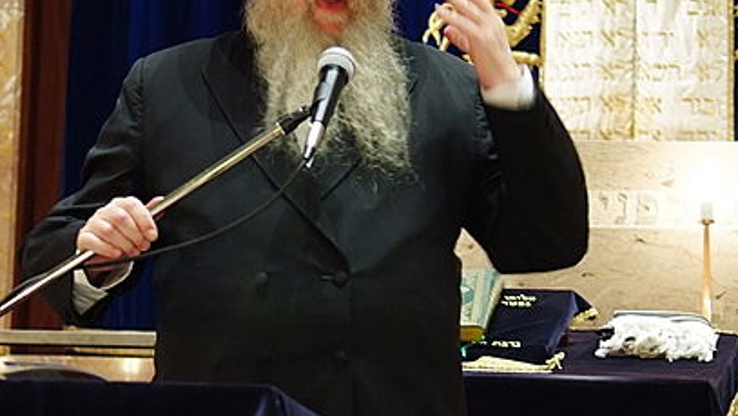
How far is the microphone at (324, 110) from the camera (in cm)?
263.0
